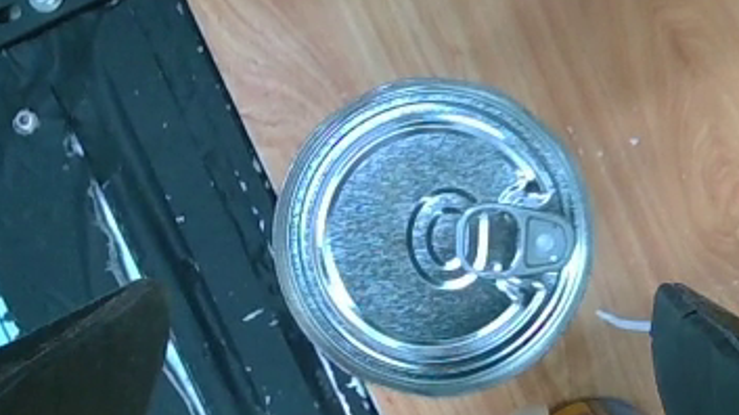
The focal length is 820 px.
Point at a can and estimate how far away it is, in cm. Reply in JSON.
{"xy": [432, 244], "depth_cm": 22.1}
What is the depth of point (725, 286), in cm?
32.9
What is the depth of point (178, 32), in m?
0.325
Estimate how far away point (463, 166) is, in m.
0.220
